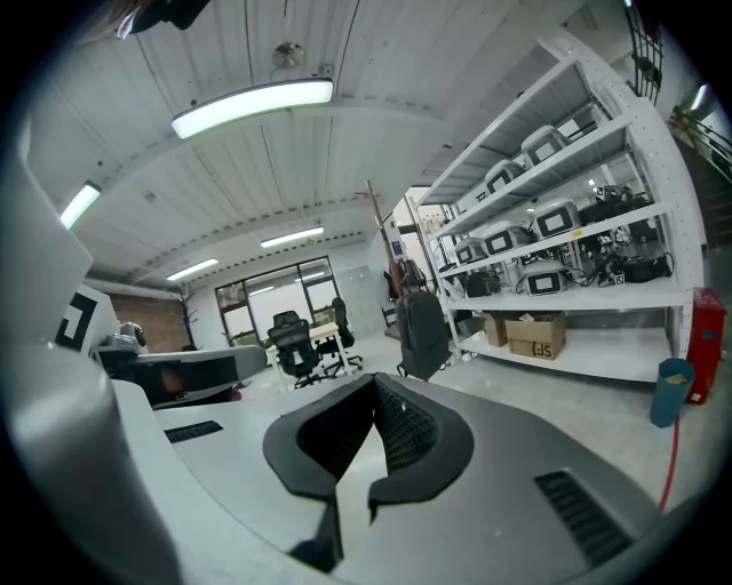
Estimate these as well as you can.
Prompt: Which of the spot at pixel x=335, y=371 and the backpack at x=422, y=333 is at the front, depth-wise?
Response: The backpack at x=422, y=333.

Prompt: For the log: distance between the spot at pixel x=436, y=194 and the spot at pixel x=376, y=299? In centimetres, please.
Response: Around 324 cm.

Prompt: Depth of the spot at pixel x=436, y=194 from the viewer? In centimetres, please.
Response: Around 163 cm.

Prompt: Determine whether the spot at pixel x=265, y=193 is located at a distance greater than 100 cm from the camera. Reply YES or NO.
Response: YES.

